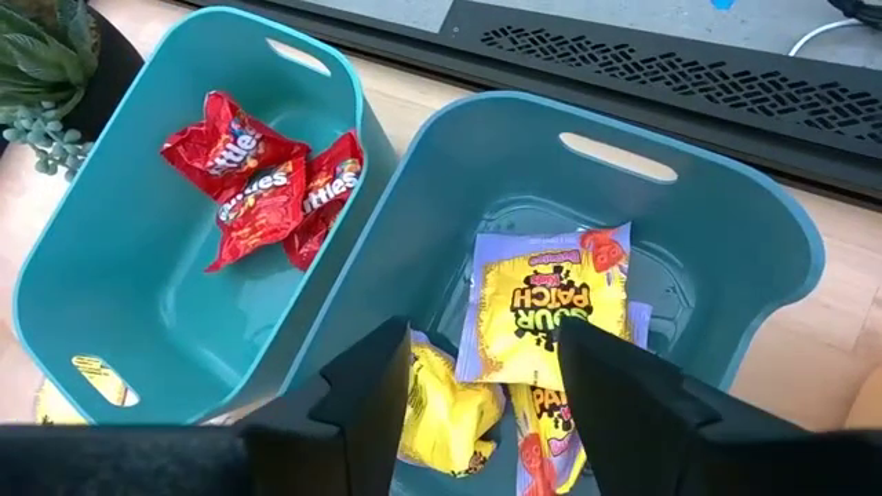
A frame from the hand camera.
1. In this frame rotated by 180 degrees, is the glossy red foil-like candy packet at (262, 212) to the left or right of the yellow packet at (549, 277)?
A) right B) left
A
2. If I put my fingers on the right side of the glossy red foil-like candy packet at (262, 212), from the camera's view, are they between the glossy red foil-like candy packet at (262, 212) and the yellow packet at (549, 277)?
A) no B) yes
B
